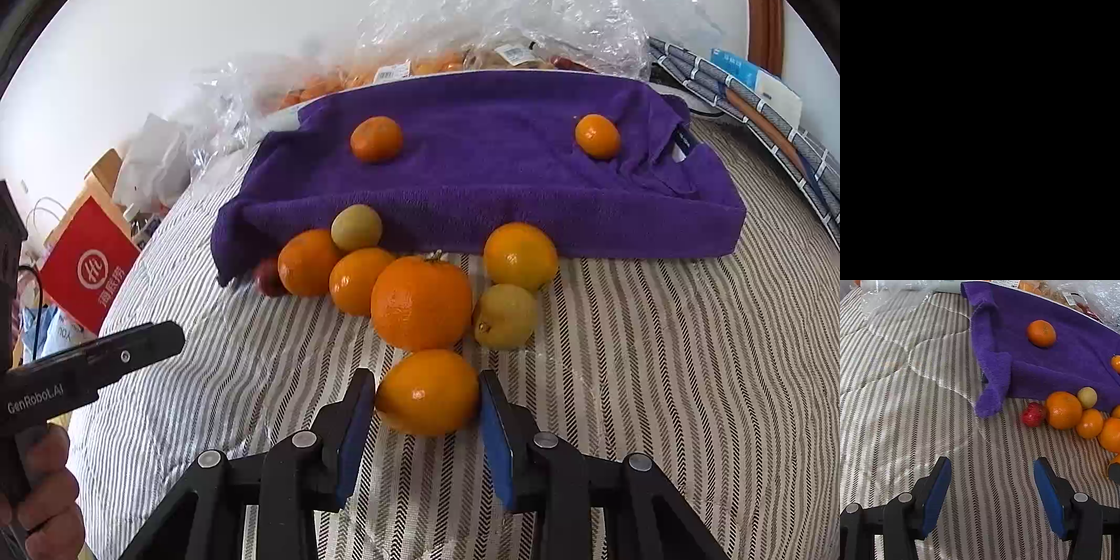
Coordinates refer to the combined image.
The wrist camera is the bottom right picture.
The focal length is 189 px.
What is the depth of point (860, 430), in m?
0.133
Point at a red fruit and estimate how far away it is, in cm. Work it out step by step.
Pixel: (1033, 414)
Edges: (1033, 401), (1033, 427)
Span in pixels = 427 − 401 = 26 px
Actual span ≈ 2.5 cm
Distance = focal length × actual span / span in pixels = 189 × 2.5 / 26 = 18.2 cm
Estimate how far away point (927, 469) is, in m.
0.136
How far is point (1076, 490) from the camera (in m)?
0.155
